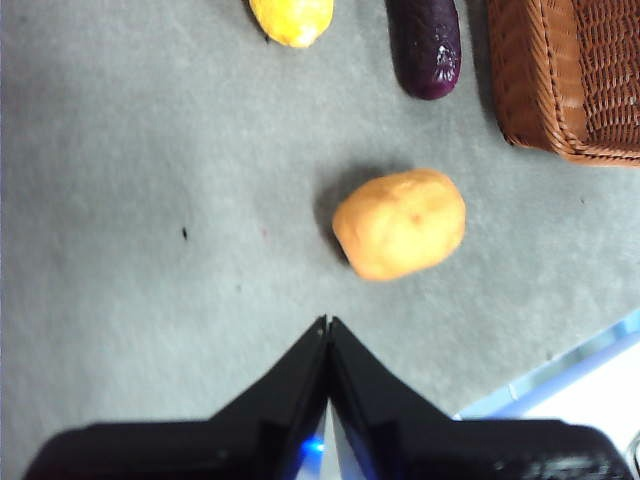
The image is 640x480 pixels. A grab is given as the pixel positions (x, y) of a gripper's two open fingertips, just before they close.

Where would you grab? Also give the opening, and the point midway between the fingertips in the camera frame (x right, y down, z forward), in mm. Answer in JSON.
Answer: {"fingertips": [[371, 161], [408, 287]], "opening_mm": 78, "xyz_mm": [37, -9, 268]}

